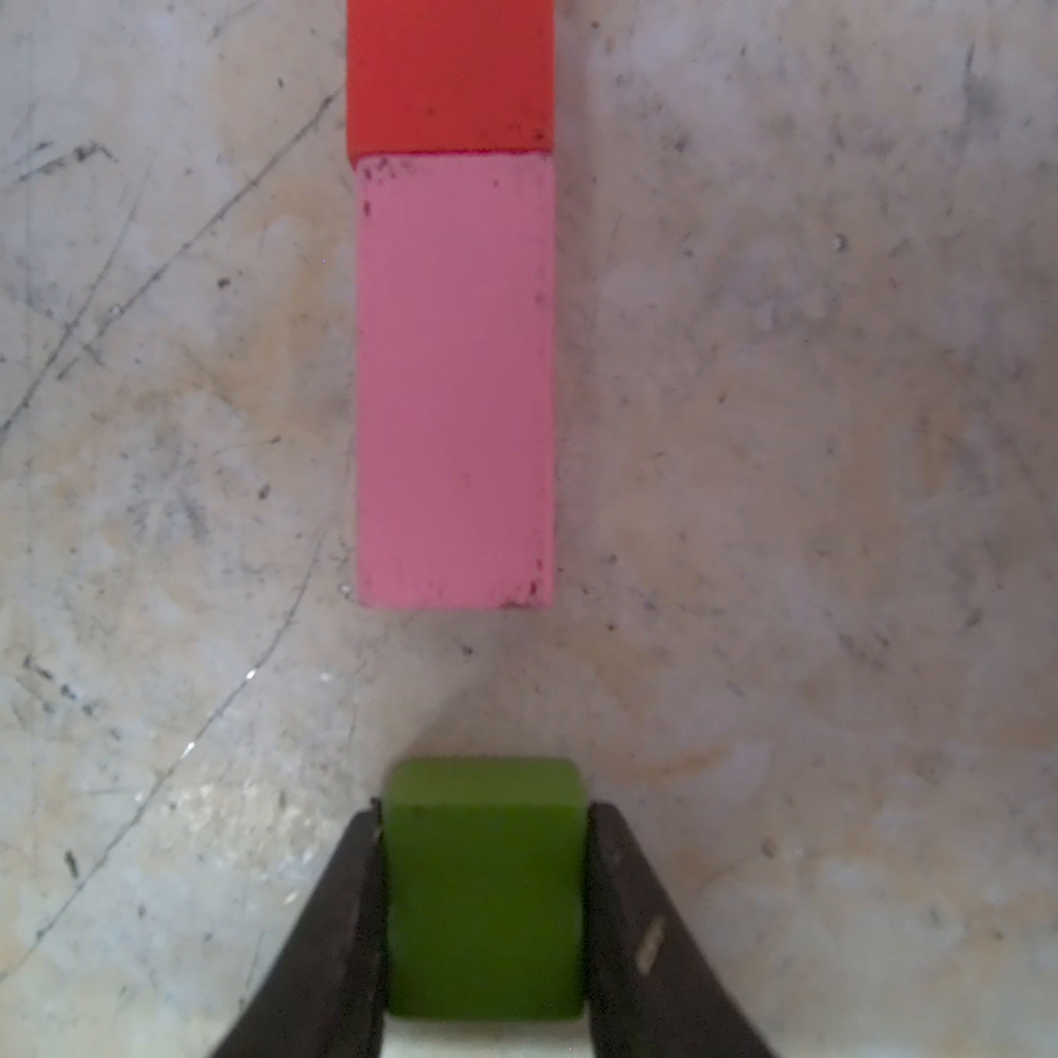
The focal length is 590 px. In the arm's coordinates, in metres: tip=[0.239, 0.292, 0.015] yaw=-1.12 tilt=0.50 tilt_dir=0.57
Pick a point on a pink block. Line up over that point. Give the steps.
Pink block: at (458, 214)
Going straight down, the gripper lands at: (479, 861)
Error right in the image ≈ -0.003 m
Error up in the image ≈ 0.090 m
Image right, in the arm's axes = (cos(yaw), sin(yaw)) = (cos(-1.12), sin(-1.12)) = (0.436, -0.900)
Image up, in the arm's axes = (-sin(yaw), cos(yaw)) = (0.900, 0.436)
Move = error right × image right + error up × image up = -0.003 × (0.436, -0.900) + 0.090 × (0.900, 0.436) = (0.080, 0.042) m
Target = tip + move = (0.239, 0.292) + (0.080, 0.042) = (0.319, 0.334) m
Length of the move = √(0.080² + 0.042²) = 0.090 m
Already lined up (within 0.02 m)? 0.090 ≥ 0.02, so no
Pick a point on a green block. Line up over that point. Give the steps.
Green block: at (482, 821)
Going straight down, the gripper lands at: (479, 861)
Error right in the image ≈ 0.001 m
Error up in the image ≈ 0.009 m
Image right, in the arm's axes = (cos(yaw), sin(yaw)) = (cos(-1.12), sin(-1.12)) = (0.436, -0.900)
Image up, in the arm's axes = (-sin(yaw), cos(yaw)) = (0.900, 0.436)
Move = error right × image right + error up × image up = 0.001 × (0.436, -0.900) + 0.009 × (0.900, 0.436) = (0.009, 0.003) m
Target = tip + move = (0.239, 0.292) + (0.009, 0.003) = (0.248, 0.295) m
Length of the move = √(0.009² + 0.003²) = 0.009 m
Already lined up (within 0.02 m)? 0.009 < 0.02, so yes
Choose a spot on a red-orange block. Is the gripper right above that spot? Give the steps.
Red-orange block: at (452, 63)
Going straight down, the gripper lands at: (479, 861)
Error right in the image ≈ -0.004 m
Error up in the image ≈ 0.111 m
Image right, in the arm's axes = (cos(yaw), sin(yaw)) = (cos(-1.12), sin(-1.12)) = (0.436, -0.900)
Image up, in the arm's axes = (-sin(yaw), cos(yaw)) = (0.900, 0.436)
Move = error right × image right + error up × image up = -0.004 × (0.436, -0.900) + 0.111 × (0.900, 0.436) = (0.098, 0.052) m
Target = tip + move = (0.239, 0.292) + (0.098, 0.052) = (0.337, 0.344) m
Length of the move = √(0.098² + 0.052²) = 0.111 m
Lined up (within 0.02 m)? 0.111 ≥ 0.02, so no
